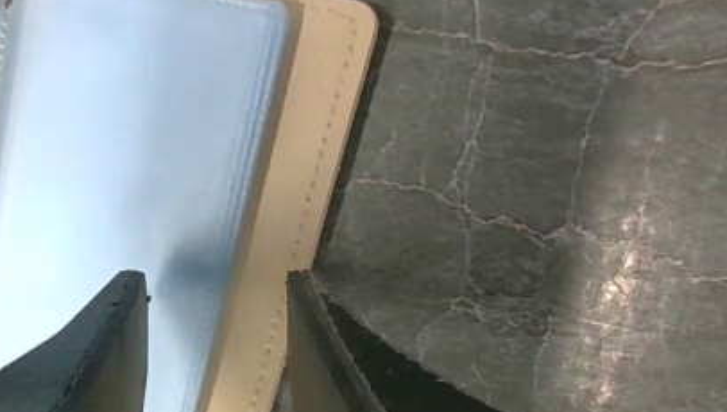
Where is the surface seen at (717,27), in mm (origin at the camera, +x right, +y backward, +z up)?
(58, -140, 30)

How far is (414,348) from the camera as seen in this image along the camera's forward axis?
0.156 metres

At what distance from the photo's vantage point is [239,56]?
0.500ft

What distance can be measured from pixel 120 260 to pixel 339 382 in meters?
0.084

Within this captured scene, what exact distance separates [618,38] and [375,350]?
0.075m

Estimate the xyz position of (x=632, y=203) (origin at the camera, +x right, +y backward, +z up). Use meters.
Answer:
(0.046, -0.146, 0.000)

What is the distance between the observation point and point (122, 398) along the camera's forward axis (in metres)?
0.104

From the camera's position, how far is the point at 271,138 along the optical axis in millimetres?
156

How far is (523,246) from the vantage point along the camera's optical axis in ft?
0.492

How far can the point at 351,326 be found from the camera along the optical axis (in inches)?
4.44

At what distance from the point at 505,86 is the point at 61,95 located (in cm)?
9.1

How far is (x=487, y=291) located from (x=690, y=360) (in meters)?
0.035

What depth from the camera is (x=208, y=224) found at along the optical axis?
155mm

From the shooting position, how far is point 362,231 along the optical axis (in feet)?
0.509

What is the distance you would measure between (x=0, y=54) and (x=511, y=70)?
0.108 metres

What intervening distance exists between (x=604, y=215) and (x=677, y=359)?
0.028m

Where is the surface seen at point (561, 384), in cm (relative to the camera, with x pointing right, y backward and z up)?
(3.6, -15.2, -3.3)

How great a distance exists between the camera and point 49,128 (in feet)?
0.523
